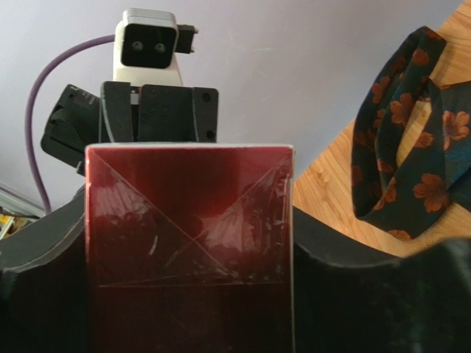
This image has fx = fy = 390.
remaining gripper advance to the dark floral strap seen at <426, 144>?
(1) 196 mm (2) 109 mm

1

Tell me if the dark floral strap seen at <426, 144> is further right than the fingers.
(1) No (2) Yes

2

